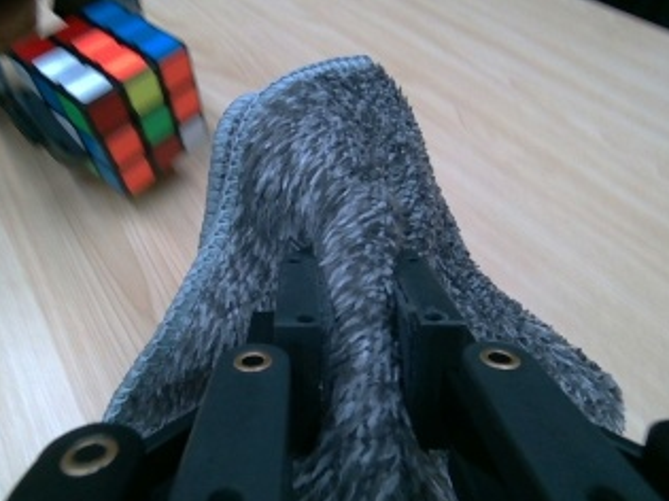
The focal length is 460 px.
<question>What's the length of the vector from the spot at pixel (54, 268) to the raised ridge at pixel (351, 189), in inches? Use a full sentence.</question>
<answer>The distance from the spot at pixel (54, 268) to the raised ridge at pixel (351, 189) is 7 in.</answer>
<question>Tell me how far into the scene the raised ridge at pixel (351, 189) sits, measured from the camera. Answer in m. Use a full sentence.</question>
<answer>The estimated depth of the raised ridge at pixel (351, 189) from the camera is 0.11 m.</answer>
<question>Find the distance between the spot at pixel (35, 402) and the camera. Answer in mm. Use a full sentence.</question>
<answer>From the lens, the spot at pixel (35, 402) is about 173 mm away.</answer>
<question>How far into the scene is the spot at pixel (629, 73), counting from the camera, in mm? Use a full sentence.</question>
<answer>The spot at pixel (629, 73) has a depth from the camera of 365 mm.</answer>
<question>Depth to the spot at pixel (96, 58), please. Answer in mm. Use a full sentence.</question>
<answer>The camera sees the spot at pixel (96, 58) at a depth of 191 mm.</answer>
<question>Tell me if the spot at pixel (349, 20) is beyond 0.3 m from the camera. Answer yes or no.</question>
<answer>yes</answer>
